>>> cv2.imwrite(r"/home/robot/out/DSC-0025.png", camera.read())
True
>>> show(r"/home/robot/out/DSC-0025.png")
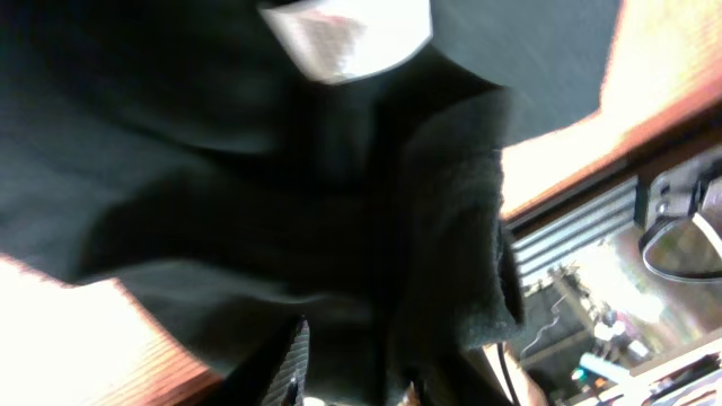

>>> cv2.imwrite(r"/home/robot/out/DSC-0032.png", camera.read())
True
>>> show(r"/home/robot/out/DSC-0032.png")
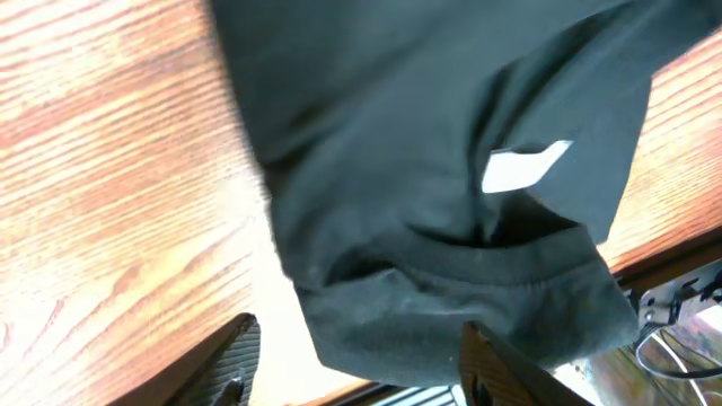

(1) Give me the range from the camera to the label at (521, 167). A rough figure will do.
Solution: 22 centimeters
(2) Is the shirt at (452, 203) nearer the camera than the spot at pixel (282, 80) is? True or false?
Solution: false
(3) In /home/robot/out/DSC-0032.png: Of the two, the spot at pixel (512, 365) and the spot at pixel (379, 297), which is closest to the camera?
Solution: the spot at pixel (512, 365)
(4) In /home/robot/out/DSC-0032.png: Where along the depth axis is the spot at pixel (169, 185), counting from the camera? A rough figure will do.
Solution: 19 centimeters
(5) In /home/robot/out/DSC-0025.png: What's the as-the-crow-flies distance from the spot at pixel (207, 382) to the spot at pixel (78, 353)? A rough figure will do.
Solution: 10 centimeters
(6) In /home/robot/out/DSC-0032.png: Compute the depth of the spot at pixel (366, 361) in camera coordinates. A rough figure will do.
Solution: 22 centimeters
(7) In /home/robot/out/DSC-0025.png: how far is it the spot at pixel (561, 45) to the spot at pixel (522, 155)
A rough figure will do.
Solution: 6 centimeters
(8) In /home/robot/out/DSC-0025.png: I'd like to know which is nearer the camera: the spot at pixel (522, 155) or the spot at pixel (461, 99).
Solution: the spot at pixel (461, 99)
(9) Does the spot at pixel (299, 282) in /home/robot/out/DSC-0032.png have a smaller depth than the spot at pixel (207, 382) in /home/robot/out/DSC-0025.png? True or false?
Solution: true
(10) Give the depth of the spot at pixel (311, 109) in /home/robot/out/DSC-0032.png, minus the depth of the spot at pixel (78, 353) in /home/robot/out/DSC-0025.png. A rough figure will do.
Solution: -5 centimeters
